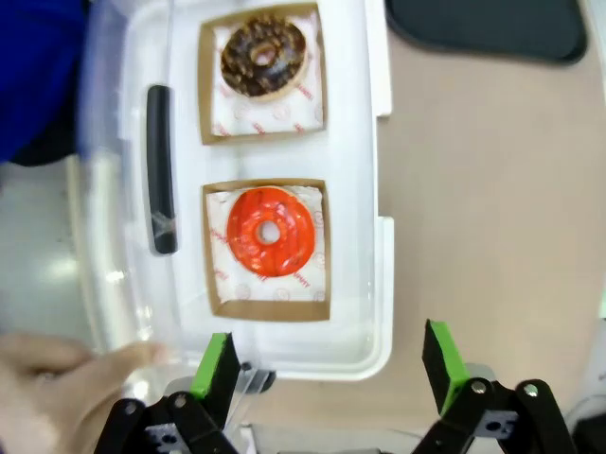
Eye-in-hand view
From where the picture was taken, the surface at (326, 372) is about 36.0 centimetres away.
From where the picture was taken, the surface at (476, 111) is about 31.4 centimetres away.
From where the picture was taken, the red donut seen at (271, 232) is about 33.8 centimetres away.
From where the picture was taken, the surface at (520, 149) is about 31.2 centimetres away.
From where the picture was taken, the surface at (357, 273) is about 35.6 centimetres away.
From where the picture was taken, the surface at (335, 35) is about 32.3 centimetres away.
